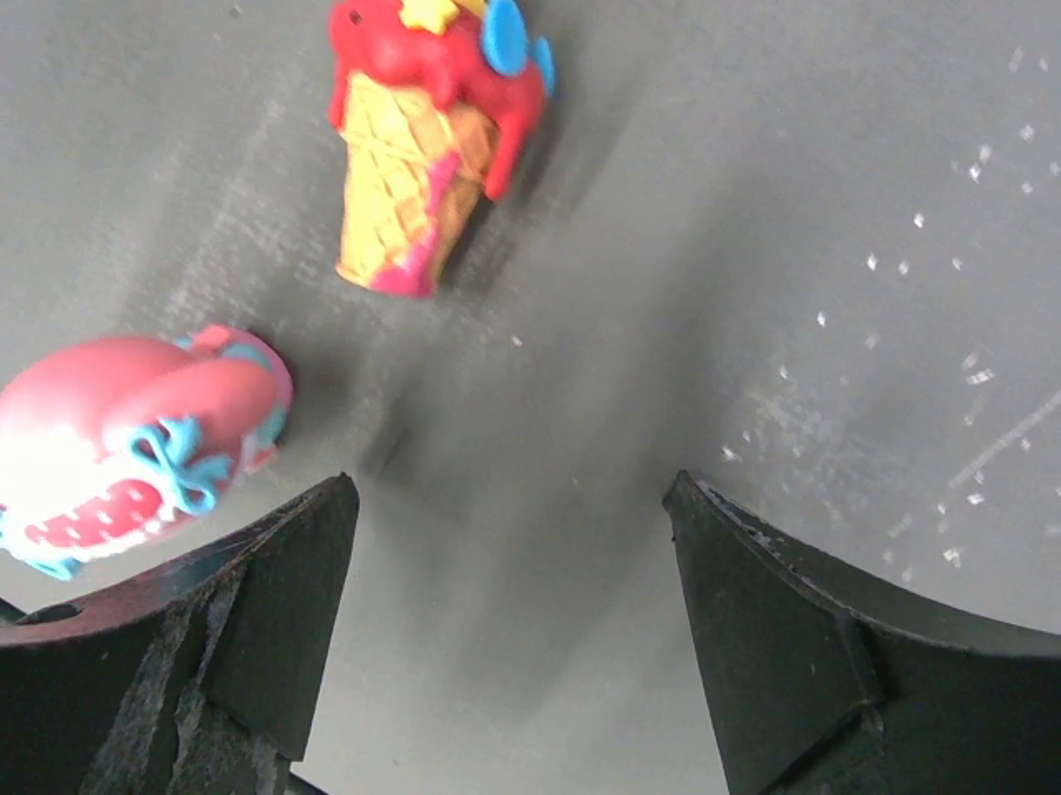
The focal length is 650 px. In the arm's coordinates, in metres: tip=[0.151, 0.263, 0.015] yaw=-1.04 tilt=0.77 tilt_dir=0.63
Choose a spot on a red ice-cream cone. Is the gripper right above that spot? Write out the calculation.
Red ice-cream cone: at (421, 149)
Where the gripper would land: (517, 484)
Offset right in the image ≈ -0.014 m
Offset up in the image ≈ 0.069 m
Image right, in the arm's axes = (cos(yaw), sin(yaw)) = (cos(-1.04), sin(-1.04)) = (0.506, -0.862)
Image up, in the arm's axes = (-sin(yaw), cos(yaw)) = (0.862, 0.506)
Move = offset right × image right + offset up × image up = -0.014 × (0.506, -0.862) + 0.069 × (0.862, 0.506) = (0.052, 0.047) m
Goal = tip + move = (0.151, 0.263) + (0.052, 0.047) = (0.203, 0.310) m
Distance to move = √(0.052² + 0.047²) = 0.070 m
Lined up (within 0.02 m)? 0.070 ≥ 0.02, so no
